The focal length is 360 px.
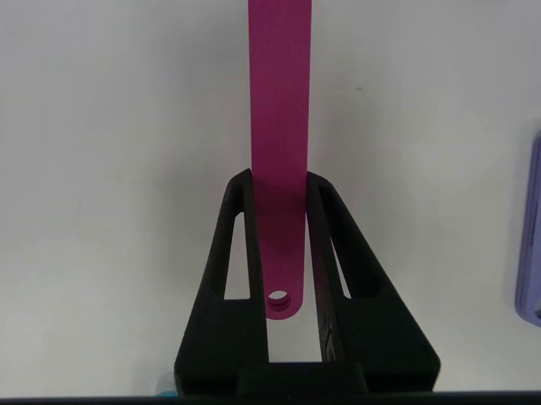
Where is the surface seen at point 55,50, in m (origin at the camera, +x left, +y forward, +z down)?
(0.108, 0.175, -0.076)

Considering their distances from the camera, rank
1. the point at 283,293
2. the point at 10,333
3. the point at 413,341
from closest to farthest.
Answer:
1. the point at 413,341
2. the point at 283,293
3. the point at 10,333

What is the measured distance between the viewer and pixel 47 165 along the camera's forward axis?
0.174 m

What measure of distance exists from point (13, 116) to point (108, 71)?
53mm

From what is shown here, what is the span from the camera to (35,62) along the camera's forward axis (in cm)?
17.5

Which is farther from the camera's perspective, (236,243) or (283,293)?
(236,243)

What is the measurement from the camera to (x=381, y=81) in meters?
0.175

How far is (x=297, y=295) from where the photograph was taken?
13.3 centimetres

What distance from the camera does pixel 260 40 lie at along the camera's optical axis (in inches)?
4.21

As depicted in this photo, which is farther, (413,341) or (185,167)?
(185,167)

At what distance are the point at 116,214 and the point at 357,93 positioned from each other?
0.426 feet

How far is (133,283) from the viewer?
0.173m

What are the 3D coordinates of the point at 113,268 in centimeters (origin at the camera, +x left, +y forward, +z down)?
(7.6, 17.3, 3.2)

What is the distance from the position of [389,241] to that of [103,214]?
0.452 feet

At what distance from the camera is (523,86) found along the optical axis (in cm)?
17.5

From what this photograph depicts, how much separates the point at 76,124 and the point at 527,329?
0.236 meters

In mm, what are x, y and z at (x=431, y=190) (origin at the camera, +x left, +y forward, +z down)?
(-76, 174, -5)

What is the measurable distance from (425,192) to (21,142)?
0.199 metres

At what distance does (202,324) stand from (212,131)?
0.382ft

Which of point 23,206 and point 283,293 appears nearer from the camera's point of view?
point 283,293

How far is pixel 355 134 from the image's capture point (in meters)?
0.174

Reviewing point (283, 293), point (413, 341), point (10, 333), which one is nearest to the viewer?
point (413, 341)

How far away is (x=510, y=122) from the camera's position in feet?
0.572
